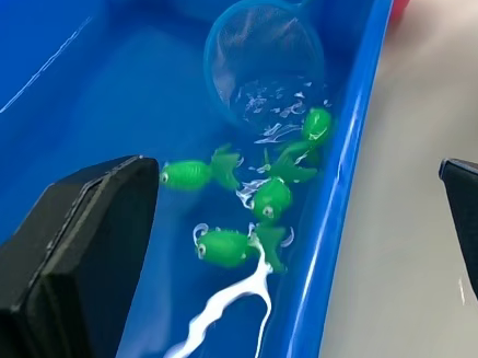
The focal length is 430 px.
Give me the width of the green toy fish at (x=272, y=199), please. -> 0.7 inches.
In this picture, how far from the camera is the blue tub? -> 9.8 inches.
